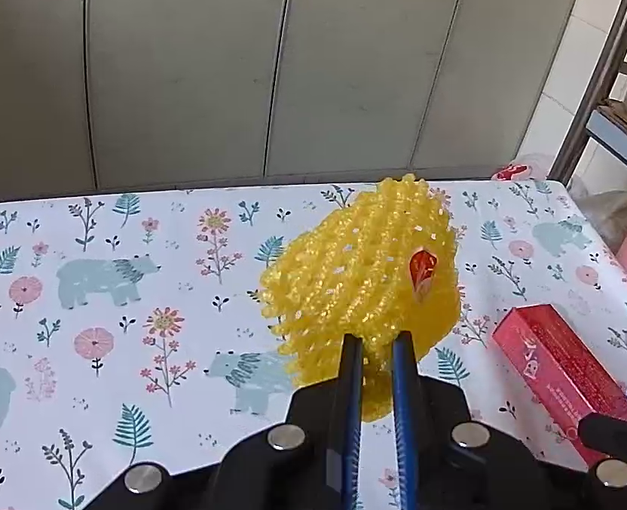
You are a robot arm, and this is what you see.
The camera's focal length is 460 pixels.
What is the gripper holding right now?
It is pinching a bumpy, yellow, mesh-like object with a small red patch on it.
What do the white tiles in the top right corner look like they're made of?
They look like glazed ceramic.
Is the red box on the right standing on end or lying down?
The red box is lying down on the tablecloth.
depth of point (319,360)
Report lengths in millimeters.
Roughly 133 mm
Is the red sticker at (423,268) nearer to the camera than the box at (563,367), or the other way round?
The red sticker
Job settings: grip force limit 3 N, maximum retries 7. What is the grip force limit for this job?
3 N
